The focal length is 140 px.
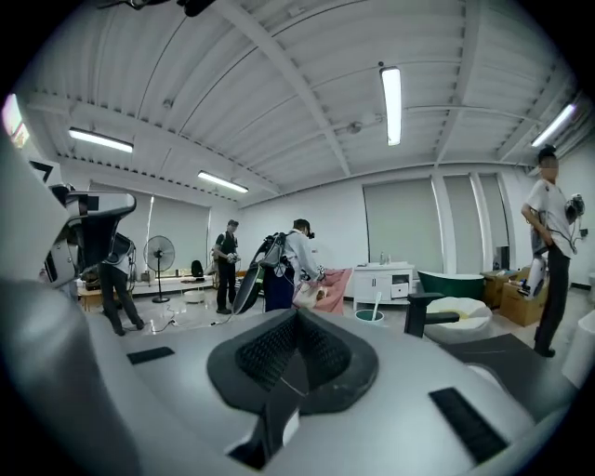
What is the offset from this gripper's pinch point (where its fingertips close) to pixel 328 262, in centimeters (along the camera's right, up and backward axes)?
(64.1, -47.5, -287.5)

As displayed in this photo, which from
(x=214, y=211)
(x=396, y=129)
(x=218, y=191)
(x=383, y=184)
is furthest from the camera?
(x=214, y=211)

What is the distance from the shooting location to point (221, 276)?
222.0cm

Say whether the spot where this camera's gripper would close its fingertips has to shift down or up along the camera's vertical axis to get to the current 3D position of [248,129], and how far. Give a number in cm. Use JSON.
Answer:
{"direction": "up", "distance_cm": 163.2}

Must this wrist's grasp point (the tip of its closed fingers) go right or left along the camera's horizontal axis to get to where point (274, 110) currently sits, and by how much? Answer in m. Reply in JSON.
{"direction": "left", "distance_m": 0.305}

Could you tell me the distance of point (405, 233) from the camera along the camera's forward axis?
2.390 m

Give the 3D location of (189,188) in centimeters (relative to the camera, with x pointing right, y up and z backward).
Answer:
(-295.1, 134.4, -307.9)

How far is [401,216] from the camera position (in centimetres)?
244.8

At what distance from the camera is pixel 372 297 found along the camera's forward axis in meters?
2.062

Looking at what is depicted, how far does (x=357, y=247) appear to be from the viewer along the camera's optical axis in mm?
2737

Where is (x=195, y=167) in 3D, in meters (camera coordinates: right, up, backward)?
(-2.169, 1.479, -2.364)

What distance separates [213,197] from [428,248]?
5.496 m

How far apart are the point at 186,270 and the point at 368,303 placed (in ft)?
14.400

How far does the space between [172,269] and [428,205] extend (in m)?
6.010

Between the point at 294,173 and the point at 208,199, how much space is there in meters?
2.625

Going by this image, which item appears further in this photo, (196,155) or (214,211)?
(214,211)

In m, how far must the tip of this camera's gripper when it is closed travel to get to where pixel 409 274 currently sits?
2.469

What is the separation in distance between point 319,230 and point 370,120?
2.268 metres

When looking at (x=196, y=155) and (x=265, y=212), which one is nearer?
(x=196, y=155)

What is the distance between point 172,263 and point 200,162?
2272 millimetres

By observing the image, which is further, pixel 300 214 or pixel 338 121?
pixel 300 214

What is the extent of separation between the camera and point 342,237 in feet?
9.473

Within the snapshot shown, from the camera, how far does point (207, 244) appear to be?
364.2 cm

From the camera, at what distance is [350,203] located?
286.0 centimetres

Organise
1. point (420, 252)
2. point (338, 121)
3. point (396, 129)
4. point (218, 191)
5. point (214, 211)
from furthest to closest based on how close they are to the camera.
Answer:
point (214, 211) → point (218, 191) → point (420, 252) → point (338, 121) → point (396, 129)

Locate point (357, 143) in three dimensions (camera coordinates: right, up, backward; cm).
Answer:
(97.6, 159.5, -200.2)

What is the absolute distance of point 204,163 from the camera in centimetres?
222.9
